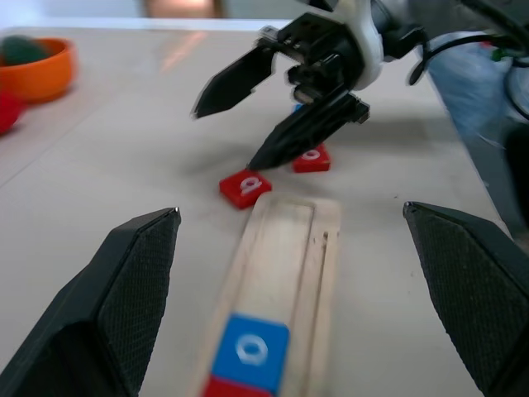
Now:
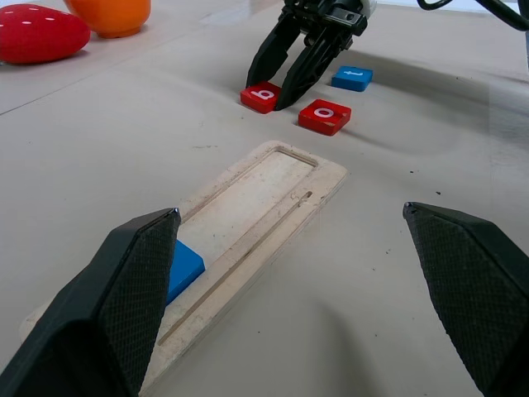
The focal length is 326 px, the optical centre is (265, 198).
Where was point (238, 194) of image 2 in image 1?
[265, 253]
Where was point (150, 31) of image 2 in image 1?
[79, 91]
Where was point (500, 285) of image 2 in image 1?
on the gripper
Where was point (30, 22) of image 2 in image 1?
out of view
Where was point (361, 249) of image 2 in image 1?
[388, 275]
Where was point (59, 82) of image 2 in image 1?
[5, 169]
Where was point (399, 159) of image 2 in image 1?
[377, 184]
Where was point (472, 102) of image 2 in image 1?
[406, 118]
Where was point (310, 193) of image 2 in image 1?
[326, 233]
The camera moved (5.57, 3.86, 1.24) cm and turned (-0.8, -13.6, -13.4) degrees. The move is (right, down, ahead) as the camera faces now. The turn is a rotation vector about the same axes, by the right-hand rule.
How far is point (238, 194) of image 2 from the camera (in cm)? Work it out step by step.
Same point in image 1: (265, 253)
Lens distortion: small
Without the rotation = (265, 253) rotated by (0.8, 13.6, 13.4) degrees = (330, 257)
Parallax in x = 330 - 238 = 92 px
Pixels from centre = 330 - 265 = 65 px
Depth = (focal length * move right - pixels from centre * move ahead) / parallax = (326 * 5.57 - 65 * 1.24) / 92 = (1815.82 - 80.6) / 92 = 1735.22 / 92 = 18.9 cm
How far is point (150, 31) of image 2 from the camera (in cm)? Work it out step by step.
Same point in image 1: (79, 91)
Lens distortion: small
Without the rotation = (79, 91) rotated by (0.8, 13.6, 13.4) degrees = (196, 67)
Parallax in x = 196 - 150 = 46 px
Pixels from centre = 196 - 265 = -69 px
Depth = (focal length * move right - pixels from centre * move ahead) / parallax = (326 * 5.57 - (-69) * 1.24) / 46 = (1815.82 - (-85.56)) / 46 = 1901.38 / 46 = 41.3 cm
